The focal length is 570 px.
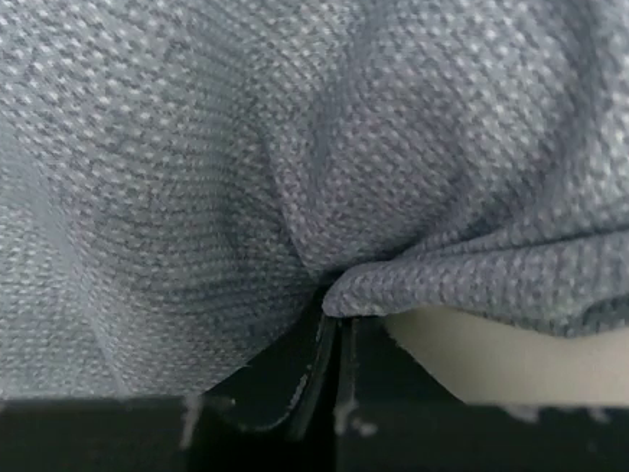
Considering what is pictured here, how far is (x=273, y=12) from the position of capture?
0.348ft

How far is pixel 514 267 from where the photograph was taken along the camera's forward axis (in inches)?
4.04

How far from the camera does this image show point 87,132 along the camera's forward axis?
105 mm

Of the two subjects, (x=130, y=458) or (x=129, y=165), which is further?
(x=129, y=165)

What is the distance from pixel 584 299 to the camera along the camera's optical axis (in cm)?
9.6

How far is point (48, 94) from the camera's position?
102 millimetres

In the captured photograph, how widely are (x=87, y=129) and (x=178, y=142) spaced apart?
0.016 m

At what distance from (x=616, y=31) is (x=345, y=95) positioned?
0.049 m

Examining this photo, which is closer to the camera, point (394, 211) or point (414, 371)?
point (414, 371)

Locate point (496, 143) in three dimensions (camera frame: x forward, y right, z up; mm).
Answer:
(99, 33, 17)

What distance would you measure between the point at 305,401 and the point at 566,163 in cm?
5.9

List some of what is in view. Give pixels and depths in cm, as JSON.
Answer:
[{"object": "pillowcase", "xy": [342, 91], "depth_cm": 10.9}]

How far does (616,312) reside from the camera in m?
0.101

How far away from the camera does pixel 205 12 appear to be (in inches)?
3.98

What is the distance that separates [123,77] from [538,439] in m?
0.093

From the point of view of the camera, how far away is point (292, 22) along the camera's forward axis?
10.7cm

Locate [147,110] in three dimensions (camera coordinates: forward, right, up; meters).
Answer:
(0.105, -0.030, 0.023)
